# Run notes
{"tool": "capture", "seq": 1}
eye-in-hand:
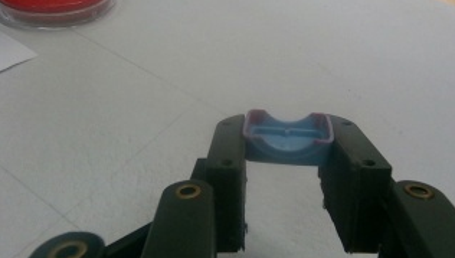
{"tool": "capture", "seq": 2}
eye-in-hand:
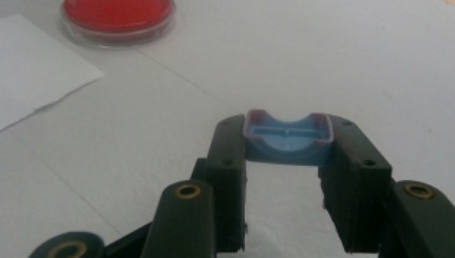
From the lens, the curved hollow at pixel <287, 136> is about 0.08 m away.
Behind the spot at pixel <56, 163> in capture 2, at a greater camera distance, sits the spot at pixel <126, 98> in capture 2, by 0.03 m.
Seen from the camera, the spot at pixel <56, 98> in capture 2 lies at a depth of 0.19 m.
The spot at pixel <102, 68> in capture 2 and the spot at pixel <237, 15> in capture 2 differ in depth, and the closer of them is the spot at pixel <102, 68> in capture 2.
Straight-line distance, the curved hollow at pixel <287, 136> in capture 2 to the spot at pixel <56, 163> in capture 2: 0.13 m.
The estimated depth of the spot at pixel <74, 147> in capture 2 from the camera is 0.17 m.
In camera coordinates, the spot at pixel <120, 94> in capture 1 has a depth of 0.19 m.
